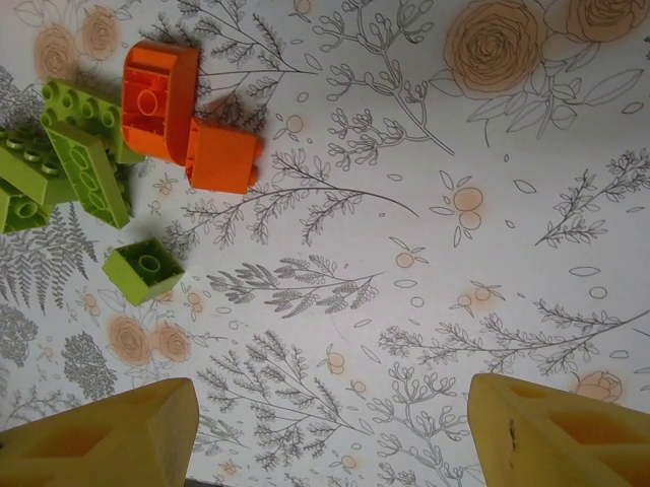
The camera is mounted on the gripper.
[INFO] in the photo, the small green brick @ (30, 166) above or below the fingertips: above
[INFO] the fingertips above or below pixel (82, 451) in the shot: above
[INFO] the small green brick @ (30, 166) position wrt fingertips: left by 180 mm, up by 13 mm, forward by 167 mm
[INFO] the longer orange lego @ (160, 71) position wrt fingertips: left by 86 mm, up by 66 mm, forward by 152 mm
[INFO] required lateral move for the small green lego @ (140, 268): left
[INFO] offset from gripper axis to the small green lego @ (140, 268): left by 111 mm, down by 40 mm
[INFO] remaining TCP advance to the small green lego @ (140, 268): 136 mm
